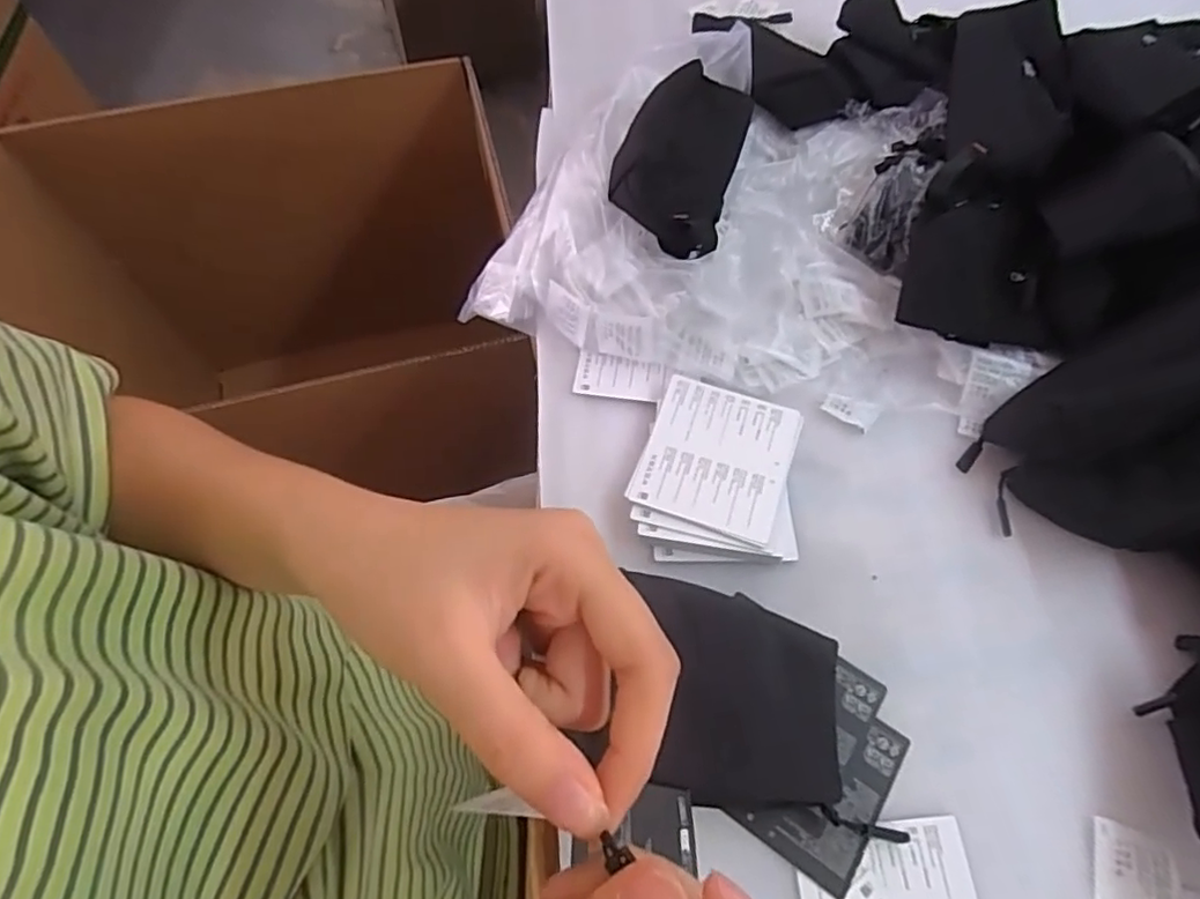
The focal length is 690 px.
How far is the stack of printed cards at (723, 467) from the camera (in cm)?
45.0
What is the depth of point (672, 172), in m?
0.499
